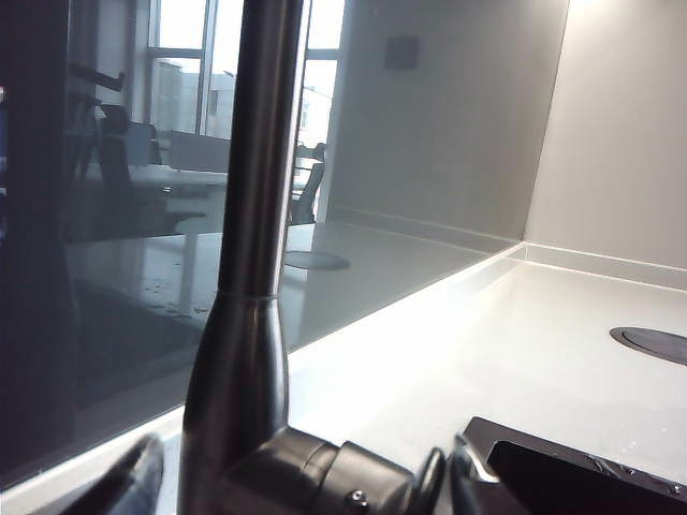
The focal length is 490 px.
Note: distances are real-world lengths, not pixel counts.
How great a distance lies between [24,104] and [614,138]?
1.202 metres

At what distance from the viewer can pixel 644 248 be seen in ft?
3.669

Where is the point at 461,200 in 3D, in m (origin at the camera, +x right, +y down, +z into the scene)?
(0.161, -0.088, 0.726)

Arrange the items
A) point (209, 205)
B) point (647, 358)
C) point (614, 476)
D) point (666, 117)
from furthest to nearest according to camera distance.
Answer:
1. point (666, 117)
2. point (647, 358)
3. point (614, 476)
4. point (209, 205)

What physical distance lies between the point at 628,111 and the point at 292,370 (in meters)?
1.079

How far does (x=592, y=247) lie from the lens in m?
1.178

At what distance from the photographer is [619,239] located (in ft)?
3.743

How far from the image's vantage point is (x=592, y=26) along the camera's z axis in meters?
1.114

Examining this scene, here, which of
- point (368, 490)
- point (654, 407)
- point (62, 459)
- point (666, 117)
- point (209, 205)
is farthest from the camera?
point (666, 117)

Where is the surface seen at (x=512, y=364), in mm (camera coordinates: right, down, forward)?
(185, 122, 565)

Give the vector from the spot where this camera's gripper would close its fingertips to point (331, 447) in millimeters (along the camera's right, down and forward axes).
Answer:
(1, 35, 93)

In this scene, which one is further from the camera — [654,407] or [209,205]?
[654,407]

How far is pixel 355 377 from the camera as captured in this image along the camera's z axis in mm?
460

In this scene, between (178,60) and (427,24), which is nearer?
(178,60)

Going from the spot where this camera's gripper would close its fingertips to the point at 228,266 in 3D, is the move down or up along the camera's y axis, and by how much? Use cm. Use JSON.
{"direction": "up", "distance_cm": 3.5}

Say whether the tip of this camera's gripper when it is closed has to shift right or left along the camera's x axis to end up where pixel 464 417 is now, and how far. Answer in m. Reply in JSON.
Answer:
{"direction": "right", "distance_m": 0.105}

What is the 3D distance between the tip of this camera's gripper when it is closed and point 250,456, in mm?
105

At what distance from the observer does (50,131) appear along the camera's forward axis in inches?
7.64

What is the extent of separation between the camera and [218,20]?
258 mm

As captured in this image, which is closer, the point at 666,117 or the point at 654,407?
the point at 654,407

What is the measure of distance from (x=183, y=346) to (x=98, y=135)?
12.4 cm

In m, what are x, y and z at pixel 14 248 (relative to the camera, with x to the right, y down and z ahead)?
(-0.131, -0.004, 0.190)

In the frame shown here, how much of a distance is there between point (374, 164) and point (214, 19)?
235mm

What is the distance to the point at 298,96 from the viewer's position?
18.1cm

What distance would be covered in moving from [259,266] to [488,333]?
54.5 cm

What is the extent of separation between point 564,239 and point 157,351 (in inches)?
44.49

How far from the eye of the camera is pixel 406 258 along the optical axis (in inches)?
22.87
